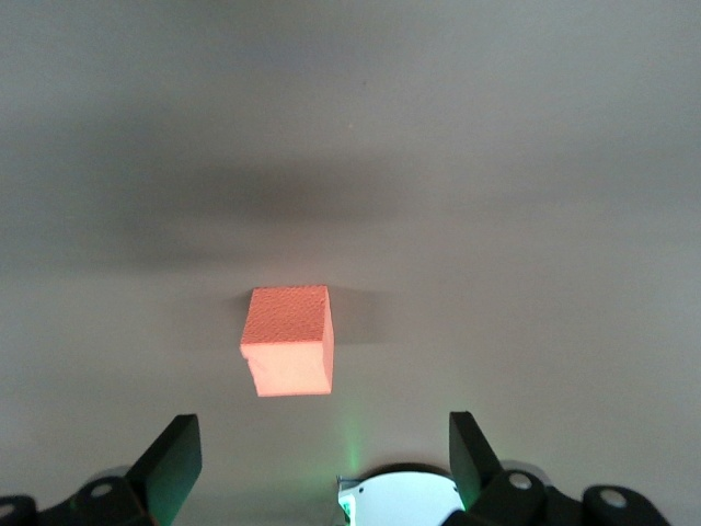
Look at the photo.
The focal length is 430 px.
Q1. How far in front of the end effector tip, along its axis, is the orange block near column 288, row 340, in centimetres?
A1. About 14 centimetres along the axis.

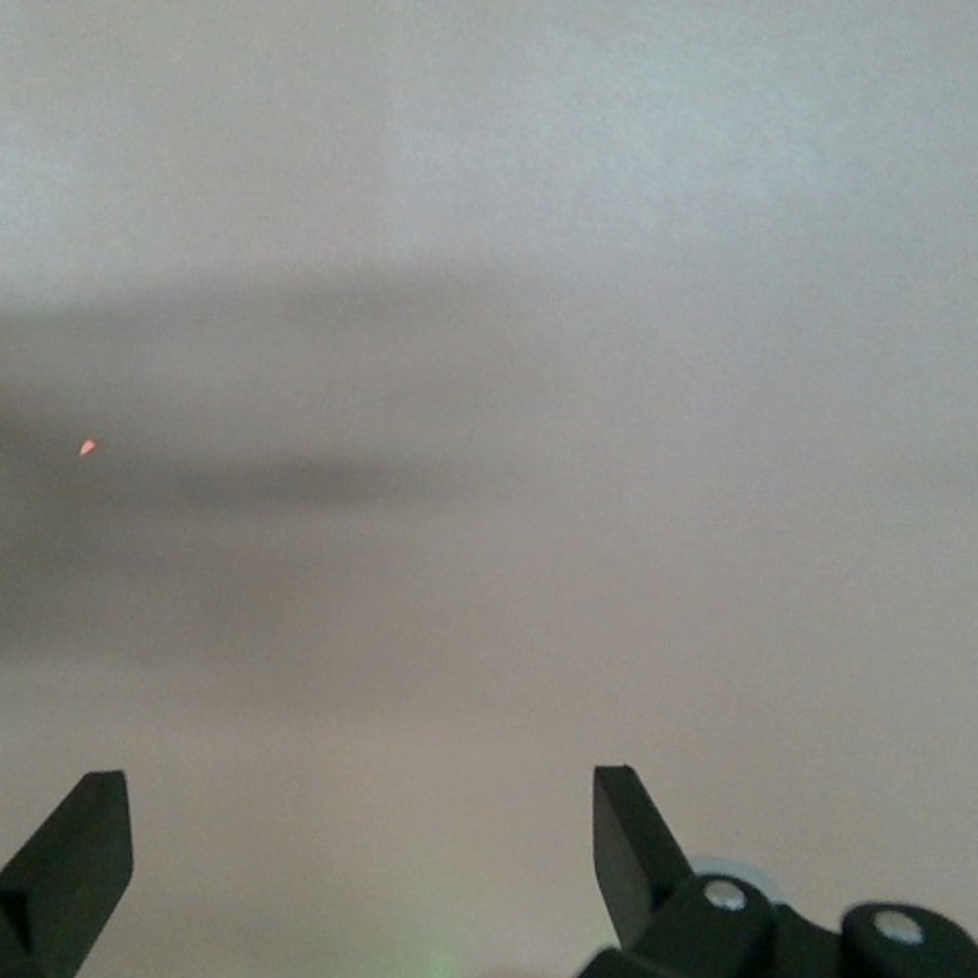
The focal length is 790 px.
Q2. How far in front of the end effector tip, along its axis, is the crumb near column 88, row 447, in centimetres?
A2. About 37 centimetres along the axis.

